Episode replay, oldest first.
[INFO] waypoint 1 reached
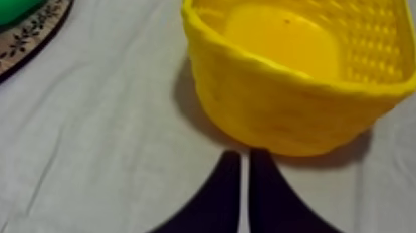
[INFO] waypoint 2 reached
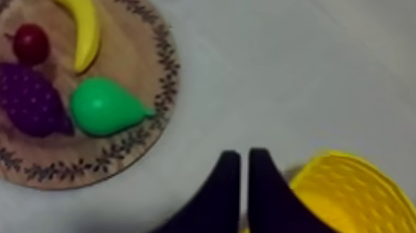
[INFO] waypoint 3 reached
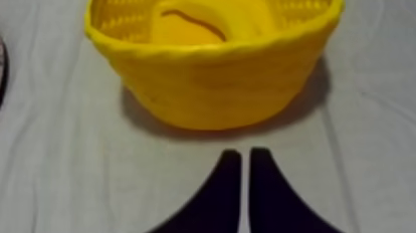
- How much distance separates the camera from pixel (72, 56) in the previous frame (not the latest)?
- Estimated at 46.9 cm.
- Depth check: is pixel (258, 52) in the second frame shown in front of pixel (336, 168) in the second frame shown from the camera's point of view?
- Nope.
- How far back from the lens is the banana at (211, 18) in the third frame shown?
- Roughly 39.3 cm.
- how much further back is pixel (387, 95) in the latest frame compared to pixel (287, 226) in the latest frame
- My estimate is 24.2 cm.
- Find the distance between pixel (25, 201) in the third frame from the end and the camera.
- Close to 25.3 cm.
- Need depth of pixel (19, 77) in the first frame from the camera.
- It's 31.4 cm away.
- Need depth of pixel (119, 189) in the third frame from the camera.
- 28.8 cm from the camera.
